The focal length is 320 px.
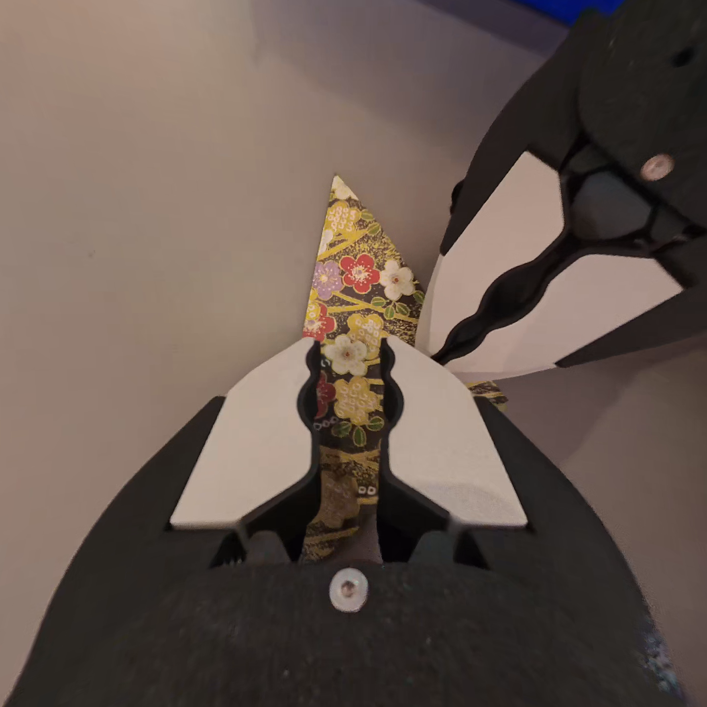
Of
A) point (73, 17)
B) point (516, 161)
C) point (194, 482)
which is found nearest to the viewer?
point (194, 482)

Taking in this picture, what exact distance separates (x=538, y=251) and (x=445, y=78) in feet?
0.513

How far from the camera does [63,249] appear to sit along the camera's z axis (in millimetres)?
159

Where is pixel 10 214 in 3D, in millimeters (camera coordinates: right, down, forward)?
(-165, -67, 159)

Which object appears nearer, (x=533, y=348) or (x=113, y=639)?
(x=113, y=639)

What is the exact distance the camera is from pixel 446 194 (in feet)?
0.607

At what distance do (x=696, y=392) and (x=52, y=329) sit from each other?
1.084 feet

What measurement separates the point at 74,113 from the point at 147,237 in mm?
78

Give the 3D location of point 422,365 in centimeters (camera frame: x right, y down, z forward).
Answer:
(2.3, 0.4, 10.7)

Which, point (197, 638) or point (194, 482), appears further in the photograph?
point (194, 482)

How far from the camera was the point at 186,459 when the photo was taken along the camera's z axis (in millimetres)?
74

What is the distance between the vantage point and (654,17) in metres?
0.082

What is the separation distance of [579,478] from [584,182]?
136 mm

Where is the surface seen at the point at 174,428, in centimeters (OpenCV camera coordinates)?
(-8.3, 3.5, 14.9)

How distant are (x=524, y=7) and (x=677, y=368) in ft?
0.792

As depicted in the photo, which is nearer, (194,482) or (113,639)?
(113,639)

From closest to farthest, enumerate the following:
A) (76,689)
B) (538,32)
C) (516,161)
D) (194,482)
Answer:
(76,689), (194,482), (516,161), (538,32)

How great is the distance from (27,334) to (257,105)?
164 millimetres

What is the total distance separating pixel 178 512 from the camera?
0.063 meters

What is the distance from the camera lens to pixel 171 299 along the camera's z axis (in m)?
0.159

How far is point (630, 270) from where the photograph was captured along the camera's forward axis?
0.100 m

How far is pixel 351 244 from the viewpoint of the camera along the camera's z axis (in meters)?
0.172

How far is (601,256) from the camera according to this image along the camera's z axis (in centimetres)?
10.2
